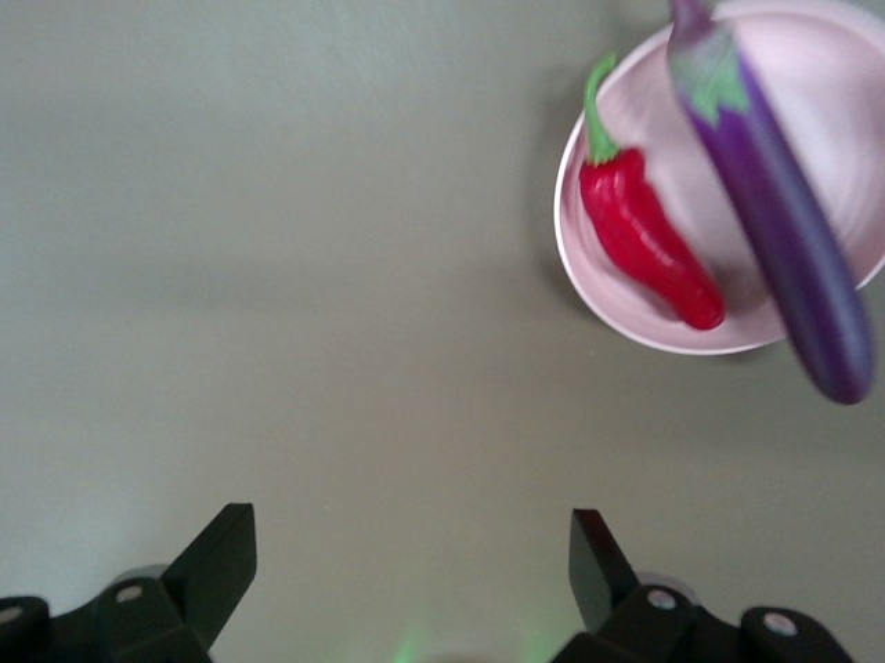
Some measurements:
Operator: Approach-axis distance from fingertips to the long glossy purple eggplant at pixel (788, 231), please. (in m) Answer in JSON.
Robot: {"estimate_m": 0.117}
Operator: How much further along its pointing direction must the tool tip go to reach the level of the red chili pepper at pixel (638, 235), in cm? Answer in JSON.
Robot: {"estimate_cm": 15.1}
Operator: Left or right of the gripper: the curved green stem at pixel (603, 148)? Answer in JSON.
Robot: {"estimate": "right"}
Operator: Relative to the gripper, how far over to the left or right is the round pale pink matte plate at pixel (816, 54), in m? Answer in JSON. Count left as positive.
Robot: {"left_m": -0.205}
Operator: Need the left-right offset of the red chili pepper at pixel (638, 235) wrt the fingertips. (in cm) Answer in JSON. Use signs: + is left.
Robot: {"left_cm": -11.9}
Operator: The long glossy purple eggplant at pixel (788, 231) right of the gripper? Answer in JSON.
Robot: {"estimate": true}
